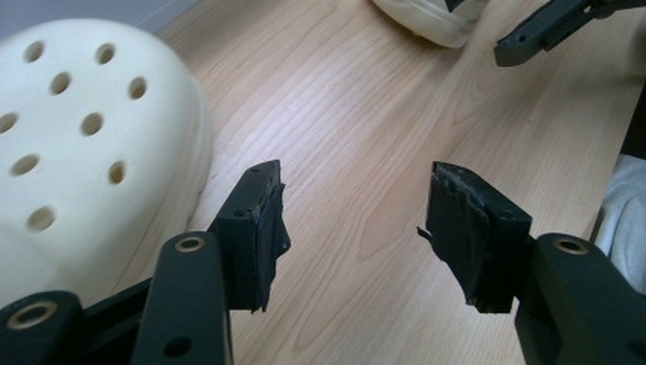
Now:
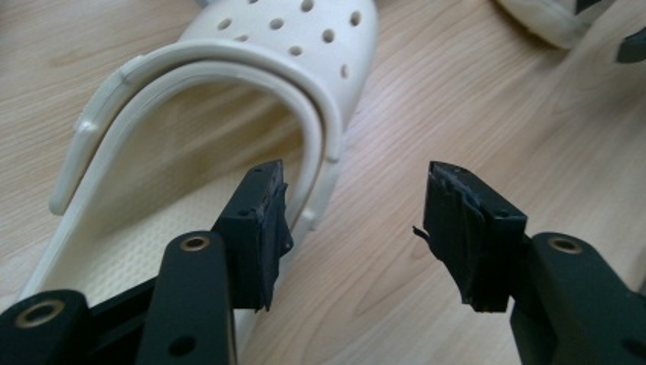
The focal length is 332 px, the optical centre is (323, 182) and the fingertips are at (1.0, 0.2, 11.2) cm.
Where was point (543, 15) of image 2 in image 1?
[420, 16]
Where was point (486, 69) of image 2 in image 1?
[372, 86]
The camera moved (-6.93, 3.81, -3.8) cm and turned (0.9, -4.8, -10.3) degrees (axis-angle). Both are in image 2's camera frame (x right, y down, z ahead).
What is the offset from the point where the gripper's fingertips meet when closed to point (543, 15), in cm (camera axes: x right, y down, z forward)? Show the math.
Same point in image 1: (420, 16)
Lens distortion: small
With the camera's turn undone = (420, 16) rotated by (-0.9, 4.8, 10.3) degrees = (479, 40)
Shift in x = 479 − 543 = -64 px
Pixels from centre = 479 − 323 = 156 px
Depth = (focal length × move right − pixels from centre × move ahead) / shift = (332 × (-6.93) − 156 × (-3.8)) / (-64) = (-2300.76 − (-592.8)) / (-64) = -1707.96 / (-64) = 26.7 cm
Right of the camera ≈ 17.9 cm
Down from the camera ≈ -13.6 cm
From the fingertips = (right, down, depth) − fingertips = (17.9, -13.6, 26.7) − (1.0, 0.2, 11.2) = (16.9, -13.8, 15.5) cm
Would closing now pinch that exact spot? no
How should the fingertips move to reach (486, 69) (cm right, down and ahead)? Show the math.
Same point in image 1: (372, 86)
Lens distortion: small
With the camera's turn undone = (372, 86) rotated by (-0.9, 4.8, 10.3) degrees = (417, 103)
Shift in x = 417 − 486 = -69 px
Pixels from centre = 417 − 323 = 94 px
Depth = (focal length × move right − pixels from centre × move ahead) / shift = (332 × (-6.93) − 94 × (-3.8)) / (-69) = (-2300.76 − (-357.2)) / (-69) = -1943.56 / (-69) = 28.2 cm
Right of the camera ≈ 14.0 cm
Down from the camera ≈ -9.7 cm
From the fingertips = (right, down, depth) − fingertips = (14.0, -9.7, 28.2) − (1.0, 0.2, 11.2) = (13.0, -9.9, 17.0) cm
Would closing now pinch that exact spot? no
